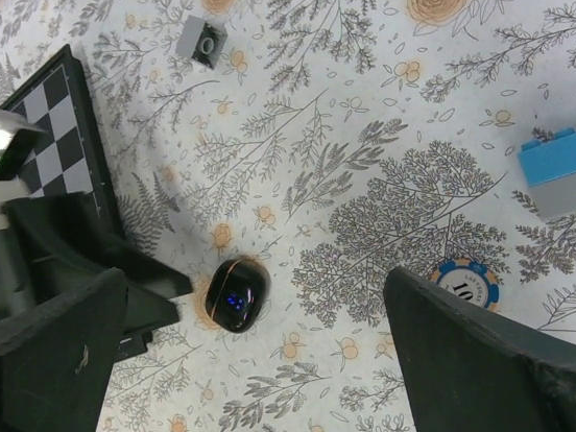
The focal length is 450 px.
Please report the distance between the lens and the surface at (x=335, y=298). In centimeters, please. 32.5
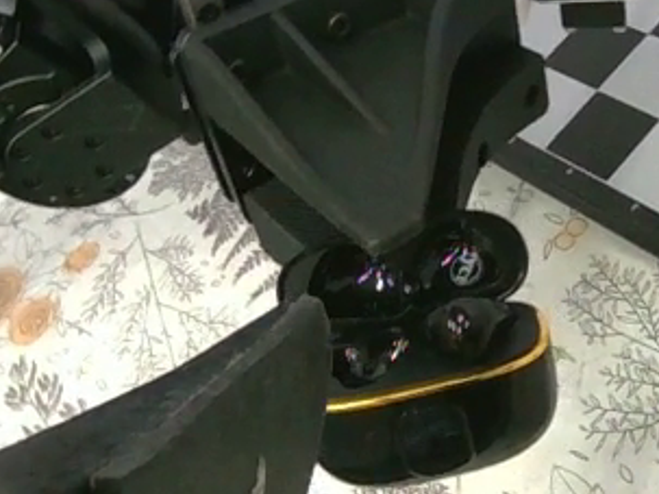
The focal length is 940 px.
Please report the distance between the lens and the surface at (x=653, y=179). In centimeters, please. 34.6
